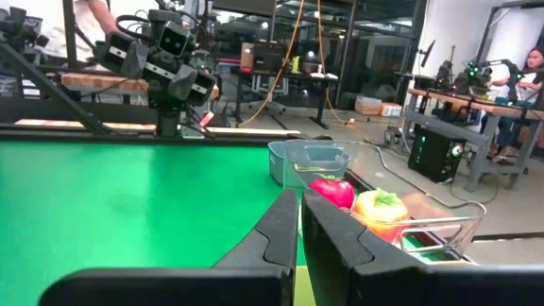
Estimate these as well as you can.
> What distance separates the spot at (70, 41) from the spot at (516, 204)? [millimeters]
Around 3586 millimeters
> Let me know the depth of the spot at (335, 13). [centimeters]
Around 430.6 centimeters
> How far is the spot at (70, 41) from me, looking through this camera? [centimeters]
Around 156.4 centimeters
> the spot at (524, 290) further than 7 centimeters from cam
No
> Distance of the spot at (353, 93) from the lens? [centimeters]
Around 509.7 centimeters
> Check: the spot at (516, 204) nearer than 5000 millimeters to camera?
Yes
